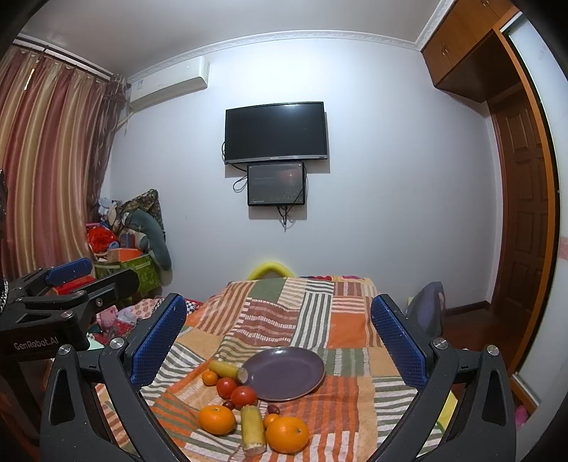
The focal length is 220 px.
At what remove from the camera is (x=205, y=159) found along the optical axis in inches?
61.49

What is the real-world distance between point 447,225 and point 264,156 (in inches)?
59.42

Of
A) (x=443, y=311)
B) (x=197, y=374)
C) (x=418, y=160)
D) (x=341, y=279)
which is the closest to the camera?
(x=197, y=374)

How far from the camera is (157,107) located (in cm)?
156.9

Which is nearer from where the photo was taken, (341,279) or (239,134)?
(341,279)

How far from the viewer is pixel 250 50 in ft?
4.58

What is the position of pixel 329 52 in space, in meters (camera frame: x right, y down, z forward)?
(0.435, -1.520, 1.310)

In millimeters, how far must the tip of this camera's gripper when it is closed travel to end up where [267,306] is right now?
628

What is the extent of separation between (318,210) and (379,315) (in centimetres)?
142.3

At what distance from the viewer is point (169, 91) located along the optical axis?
146.2cm

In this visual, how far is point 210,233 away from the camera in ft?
5.33

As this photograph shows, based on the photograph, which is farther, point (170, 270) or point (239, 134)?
point (170, 270)

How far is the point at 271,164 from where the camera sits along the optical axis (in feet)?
4.71

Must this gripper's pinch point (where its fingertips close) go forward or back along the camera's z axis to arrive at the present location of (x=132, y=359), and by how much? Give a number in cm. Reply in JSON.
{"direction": "back", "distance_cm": 6.7}

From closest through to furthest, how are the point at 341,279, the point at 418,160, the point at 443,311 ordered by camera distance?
the point at 341,279 < the point at 443,311 < the point at 418,160

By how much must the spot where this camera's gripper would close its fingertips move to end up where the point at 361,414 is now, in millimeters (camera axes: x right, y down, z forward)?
(150, 283, 144)

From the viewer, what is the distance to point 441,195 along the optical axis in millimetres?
1338

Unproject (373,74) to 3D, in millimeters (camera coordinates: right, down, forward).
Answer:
(770, -1294, 1290)

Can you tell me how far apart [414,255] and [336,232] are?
2.148ft

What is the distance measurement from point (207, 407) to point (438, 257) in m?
1.80

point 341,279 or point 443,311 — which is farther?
point 443,311

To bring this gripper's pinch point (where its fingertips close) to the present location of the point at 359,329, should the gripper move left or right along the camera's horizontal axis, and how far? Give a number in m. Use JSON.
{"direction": "right", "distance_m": 0.244}

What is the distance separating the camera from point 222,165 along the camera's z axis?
61.03 inches

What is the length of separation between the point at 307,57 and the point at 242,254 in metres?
1.69

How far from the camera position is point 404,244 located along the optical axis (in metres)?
1.43

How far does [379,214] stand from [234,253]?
1.10m

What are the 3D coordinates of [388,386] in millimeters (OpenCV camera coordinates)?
(226, 308, 328)
